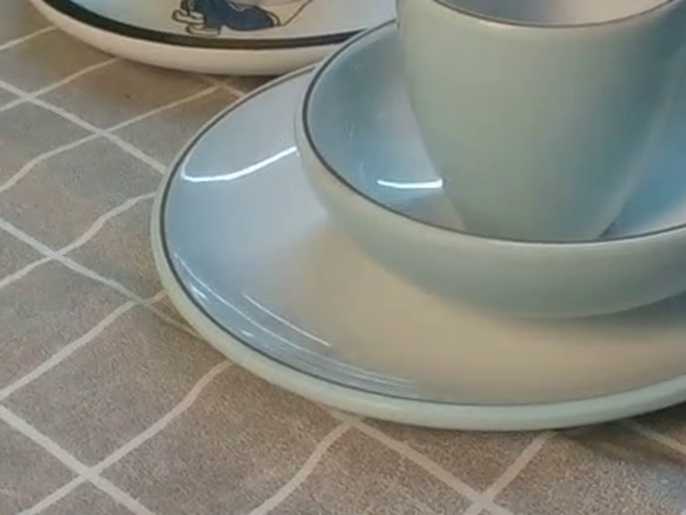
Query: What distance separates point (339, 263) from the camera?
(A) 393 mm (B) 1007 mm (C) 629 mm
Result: A
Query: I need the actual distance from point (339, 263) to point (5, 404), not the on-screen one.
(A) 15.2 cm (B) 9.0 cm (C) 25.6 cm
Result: B
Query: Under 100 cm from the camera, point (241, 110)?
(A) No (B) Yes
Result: B
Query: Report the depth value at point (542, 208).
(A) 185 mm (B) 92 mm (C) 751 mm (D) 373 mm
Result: D
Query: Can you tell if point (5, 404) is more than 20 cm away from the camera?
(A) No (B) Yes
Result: B
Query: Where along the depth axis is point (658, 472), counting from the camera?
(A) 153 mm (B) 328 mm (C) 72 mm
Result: B
